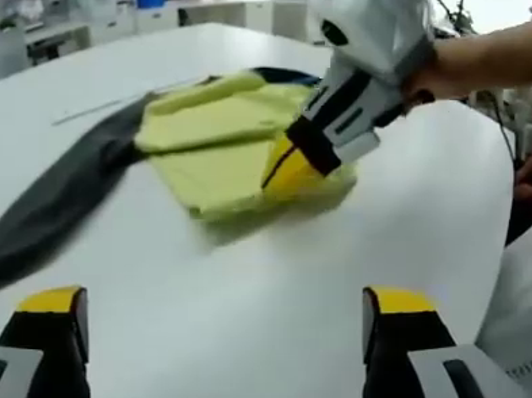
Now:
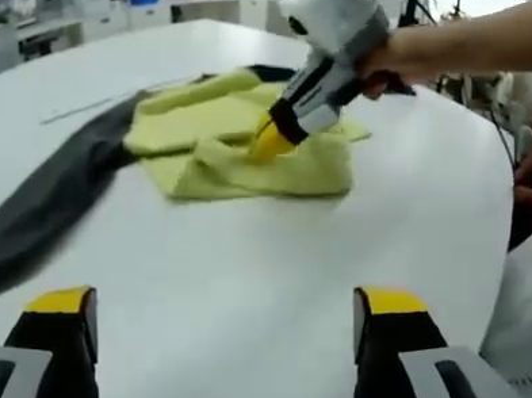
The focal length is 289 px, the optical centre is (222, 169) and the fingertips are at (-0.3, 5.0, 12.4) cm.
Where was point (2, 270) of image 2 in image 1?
[16, 260]
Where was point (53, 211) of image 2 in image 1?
[65, 207]
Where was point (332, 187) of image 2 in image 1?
[338, 188]
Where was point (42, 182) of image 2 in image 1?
[55, 179]
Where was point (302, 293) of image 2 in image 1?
[308, 287]
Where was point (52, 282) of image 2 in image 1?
[58, 275]
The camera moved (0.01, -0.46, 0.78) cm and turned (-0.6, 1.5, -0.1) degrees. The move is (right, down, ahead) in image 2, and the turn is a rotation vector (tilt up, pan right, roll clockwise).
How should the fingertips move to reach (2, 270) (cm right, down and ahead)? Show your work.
In image 1: (16, 260)
Lens distortion: large, but it mostly cancels out here
Without the rotation = (16, 260) rotated by (0.6, -1.5, 0.1) degrees = (5, 258)
Parallax in y = 258 - 270 = -12 px
Pixels from centre = 258 - 169 = 89 px
Depth = (focal length · move down - pixels from centre · move ahead) / parallax = (289 · (-0.46) - 89 · 0.78) / (-12) = (-132.94 - 69.42) / (-12) = -202.36 / (-12) = 16.9 cm
Right of the camera ≈ -17.6 cm
Down from the camera ≈ 8.0 cm
Offset = (right, down, depth) - fingertips = (-17.6, 8.0, 16.9) - (-0.3, 5.0, 12.4) = (-17.3, 3.0, 4.5) cm
Between the fingers? no
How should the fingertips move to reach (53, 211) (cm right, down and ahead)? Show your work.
In image 1: (65, 207)
Lens distortion: too large to triangulate
Estimated depth ≈ 23.5 cm
Right of the camera ≈ -15.8 cm
Down from the camera ≈ 4.0 cm
Offset = (right, down, depth) - fingertips = (-15.8, 4.0, 23.5) - (-0.3, 5.0, 12.4) = (-15.5, -1.0, 11.1) cm
Between the fingers? no
